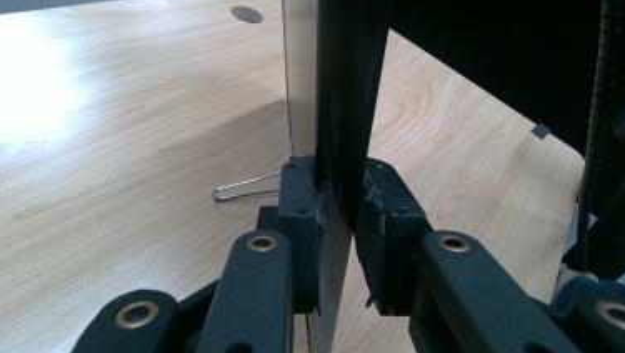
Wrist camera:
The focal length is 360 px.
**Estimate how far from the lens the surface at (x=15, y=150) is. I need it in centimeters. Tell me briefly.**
Relative to the camera, the surface at (x=15, y=150) sits at a depth of 27.2 centimeters.

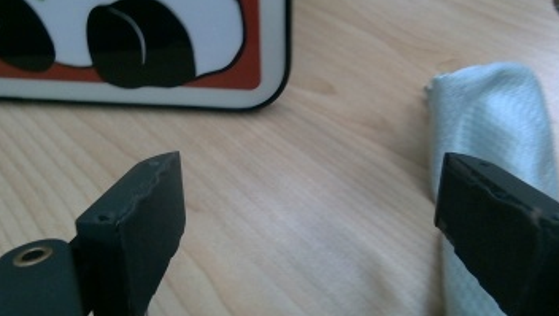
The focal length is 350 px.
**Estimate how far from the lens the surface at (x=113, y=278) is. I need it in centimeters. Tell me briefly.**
Relative to the camera, the surface at (x=113, y=278) sits at a depth of 6.5 centimeters.

